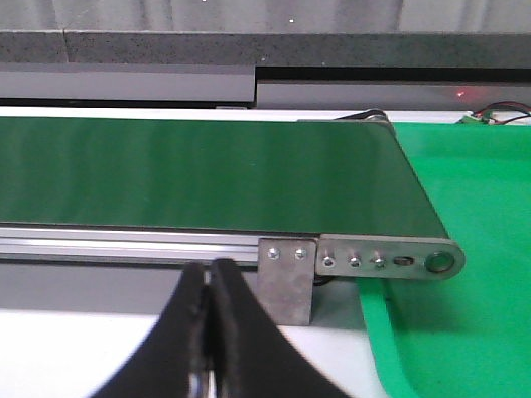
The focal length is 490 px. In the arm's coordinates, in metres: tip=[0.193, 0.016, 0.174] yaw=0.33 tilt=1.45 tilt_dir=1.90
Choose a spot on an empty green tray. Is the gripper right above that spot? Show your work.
Empty green tray: at (449, 337)
Where the gripper would land: below the image
Offset right in the image ≈ 0.132 m
Offset up in the image ≈ 0.127 m
Image right, in the arm's axes = (cos(yaw), sin(yaw)) = (cos(0.33), sin(0.33)) = (0.946, 0.324)
Image up, in the arm's axes = (-sin(yaw), cos(yaw)) = (-0.324, 0.946)
Move = offset right × image right + offset up × image up = 0.132 × (0.946, 0.324) + 0.127 × (-0.324, 0.946) = (0.084, 0.163) m
Goal = tip + move = (0.193, 0.016) + (0.084, 0.163) = (0.277, 0.179) m
Length of the move = √(0.084² + 0.163²) = 0.183 m
Lined up (within 0.02 m)? 0.183 ≥ 0.02, so no
